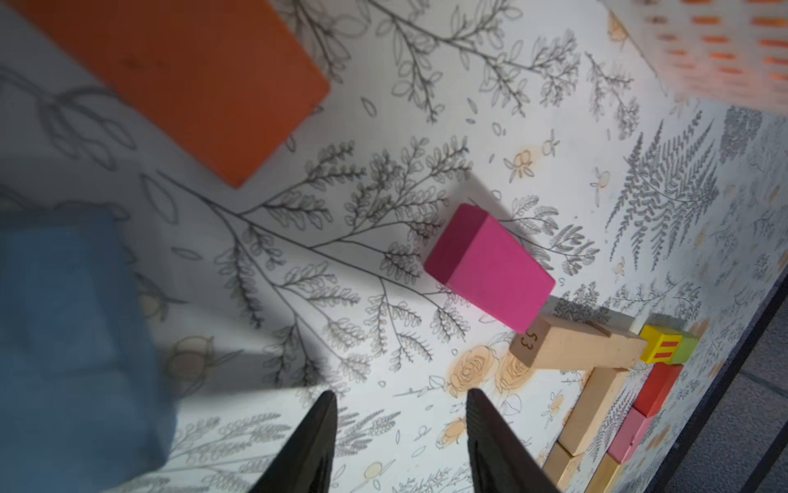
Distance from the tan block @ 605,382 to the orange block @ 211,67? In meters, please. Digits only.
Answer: 0.283
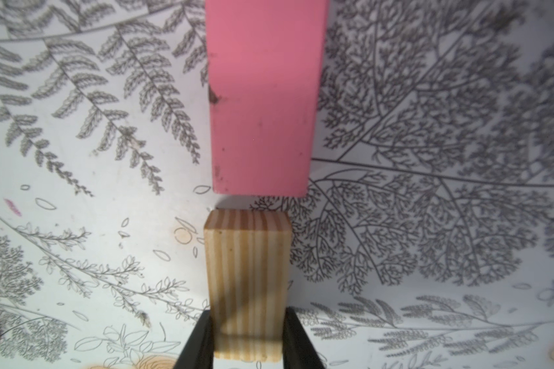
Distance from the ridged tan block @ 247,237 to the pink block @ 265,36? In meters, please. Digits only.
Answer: 0.054
